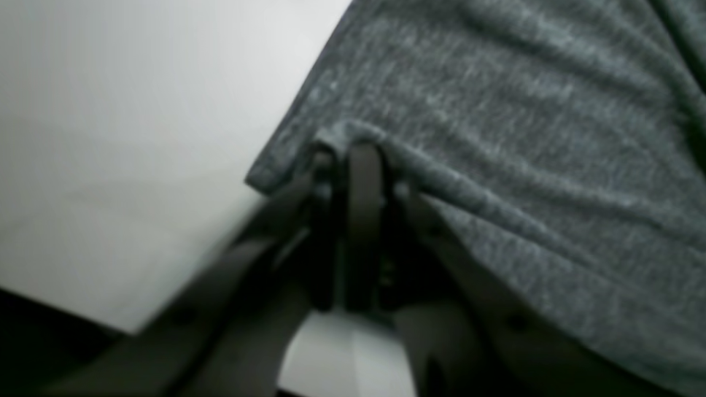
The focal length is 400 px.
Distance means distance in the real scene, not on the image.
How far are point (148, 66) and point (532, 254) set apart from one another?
0.622ft

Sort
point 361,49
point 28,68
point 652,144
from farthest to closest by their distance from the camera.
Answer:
point 652,144 > point 361,49 > point 28,68

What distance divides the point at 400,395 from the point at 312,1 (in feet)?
0.605

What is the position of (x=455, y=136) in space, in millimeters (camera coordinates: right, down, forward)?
(51, -31, 197)

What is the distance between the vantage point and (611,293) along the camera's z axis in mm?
214

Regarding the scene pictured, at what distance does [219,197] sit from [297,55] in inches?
2.75

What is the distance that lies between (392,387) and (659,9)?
0.272 meters

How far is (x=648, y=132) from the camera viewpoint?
241 millimetres

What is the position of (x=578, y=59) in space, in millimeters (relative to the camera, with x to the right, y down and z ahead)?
(126, -78, 221)

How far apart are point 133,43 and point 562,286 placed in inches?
8.72

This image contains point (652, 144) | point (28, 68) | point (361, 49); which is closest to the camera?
point (28, 68)

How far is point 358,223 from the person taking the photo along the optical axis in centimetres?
10.0

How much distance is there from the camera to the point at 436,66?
0.637 feet

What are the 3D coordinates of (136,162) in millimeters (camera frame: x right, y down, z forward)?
(-84, -14, 152)

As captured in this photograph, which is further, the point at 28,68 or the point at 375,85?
the point at 375,85

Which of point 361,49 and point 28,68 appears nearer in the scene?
point 28,68

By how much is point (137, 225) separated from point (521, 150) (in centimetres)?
18.5

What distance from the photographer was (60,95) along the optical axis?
14.3 cm

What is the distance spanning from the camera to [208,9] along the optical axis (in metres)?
0.157

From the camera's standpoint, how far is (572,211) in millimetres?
220

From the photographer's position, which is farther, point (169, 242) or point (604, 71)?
point (604, 71)

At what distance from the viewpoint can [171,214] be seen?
6.19 inches

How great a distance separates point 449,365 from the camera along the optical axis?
7.4 cm
